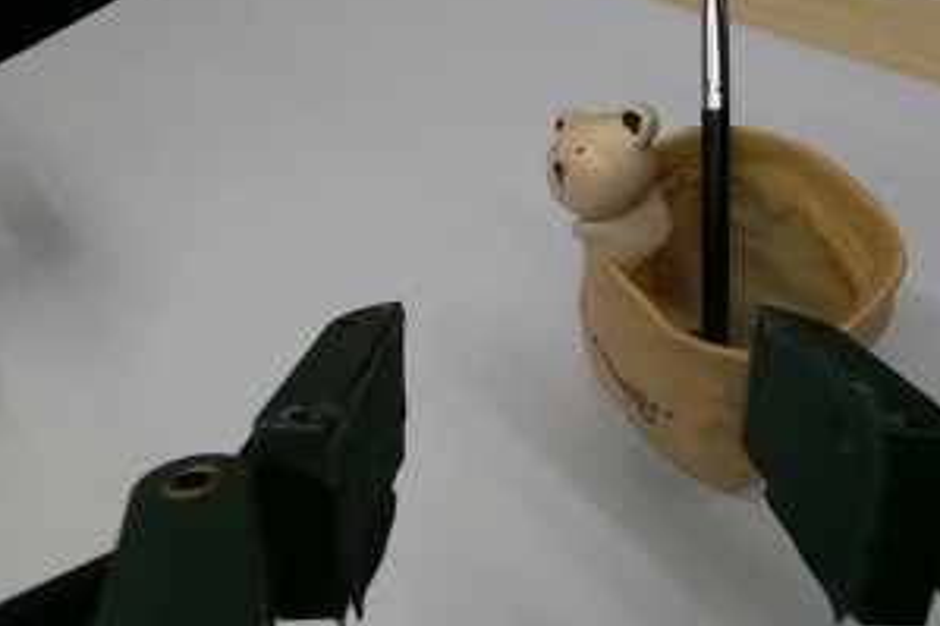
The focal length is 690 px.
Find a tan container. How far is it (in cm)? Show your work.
Position in the image: (815, 240)
Opposite edges: (619, 408), (834, 166)
Apparent size = √((834 − 619)² + (408 − 166)²) = 324 px
Physical size ≈ 9.0 cm
Depth = focal length × physical size / apparent size = 690 × 9.0 / 324 = 19.2 cm
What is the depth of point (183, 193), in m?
0.35
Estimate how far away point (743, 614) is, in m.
0.18
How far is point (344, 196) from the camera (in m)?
0.32
